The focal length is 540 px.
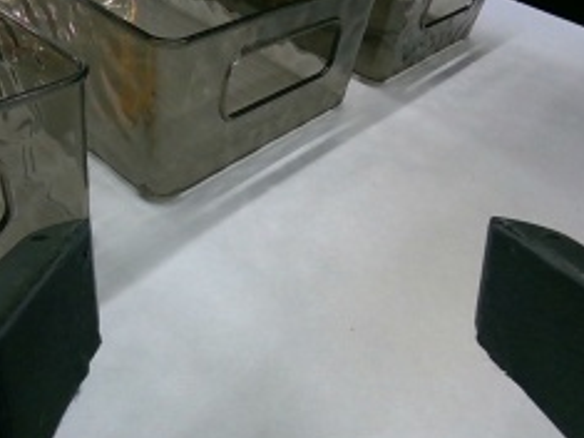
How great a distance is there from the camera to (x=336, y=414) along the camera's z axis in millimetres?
179

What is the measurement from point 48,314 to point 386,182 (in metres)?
0.223

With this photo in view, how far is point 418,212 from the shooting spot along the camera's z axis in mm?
266

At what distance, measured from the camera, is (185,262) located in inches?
8.39

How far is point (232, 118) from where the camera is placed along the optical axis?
9.36 inches

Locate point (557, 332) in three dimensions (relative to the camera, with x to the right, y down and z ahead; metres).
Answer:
(0.040, 0.017, 0.084)

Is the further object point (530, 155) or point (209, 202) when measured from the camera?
point (530, 155)

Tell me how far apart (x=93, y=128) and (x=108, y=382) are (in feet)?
0.386

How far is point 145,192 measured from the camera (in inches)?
9.18

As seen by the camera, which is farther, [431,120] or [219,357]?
[431,120]

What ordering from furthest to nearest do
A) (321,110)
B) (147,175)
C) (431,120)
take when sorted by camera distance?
(431,120), (321,110), (147,175)

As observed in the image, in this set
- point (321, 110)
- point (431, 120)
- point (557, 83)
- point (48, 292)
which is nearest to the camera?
point (48, 292)

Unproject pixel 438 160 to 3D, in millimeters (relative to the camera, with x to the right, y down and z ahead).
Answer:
(80, -32, 304)

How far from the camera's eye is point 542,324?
0.288 feet

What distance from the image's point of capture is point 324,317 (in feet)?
0.681

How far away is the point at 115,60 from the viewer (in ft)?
0.659

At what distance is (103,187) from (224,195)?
0.180 feet

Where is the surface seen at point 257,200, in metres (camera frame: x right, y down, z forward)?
(-0.017, -0.009, 0.249)

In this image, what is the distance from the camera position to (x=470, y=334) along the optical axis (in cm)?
21.7

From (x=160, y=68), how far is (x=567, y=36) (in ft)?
1.430

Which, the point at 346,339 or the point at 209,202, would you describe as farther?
the point at 209,202

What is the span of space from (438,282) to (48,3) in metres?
0.199
